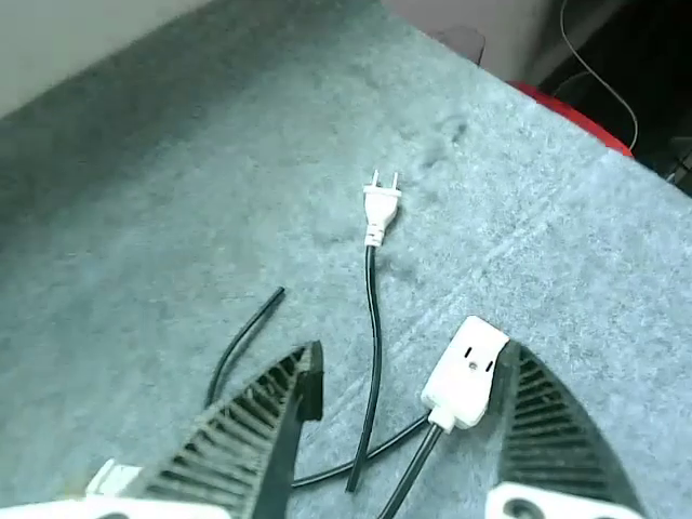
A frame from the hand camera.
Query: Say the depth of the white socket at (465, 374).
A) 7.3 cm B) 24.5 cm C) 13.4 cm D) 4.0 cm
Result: B)
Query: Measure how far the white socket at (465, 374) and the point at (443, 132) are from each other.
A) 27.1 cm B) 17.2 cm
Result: B)
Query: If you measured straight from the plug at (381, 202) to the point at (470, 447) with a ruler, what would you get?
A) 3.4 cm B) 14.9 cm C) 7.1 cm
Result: B)
